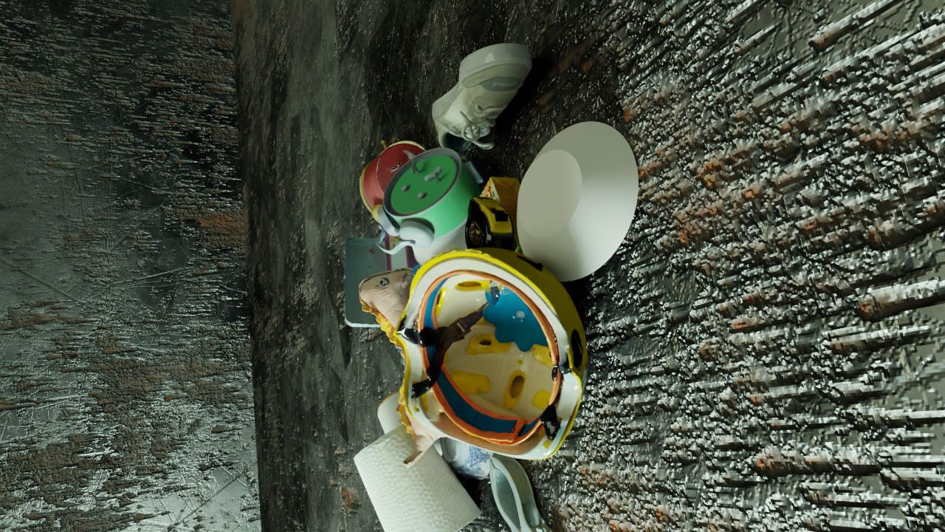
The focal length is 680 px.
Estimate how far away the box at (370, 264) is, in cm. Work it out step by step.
Edge pixels: (378, 236), (378, 327)
Actual size ≈ 15.3 cm
Size in pixels = 327 − 236 = 91 px
Distance from the camera = focal length × actual size ÷ size in pixels = 680 × 15.3 ÷ 91 = 114.3 cm
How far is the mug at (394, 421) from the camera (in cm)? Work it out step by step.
Edge pixels: (389, 394), (440, 455)
Actual size ≈ 13.0 cm
Size in pixels = √((440 − 389)² + (455 − 394)²) = 80 px
Distance from the camera = focal length × actual size ÷ size in pixels = 680 × 13.0 ÷ 80 = 110.5 cm
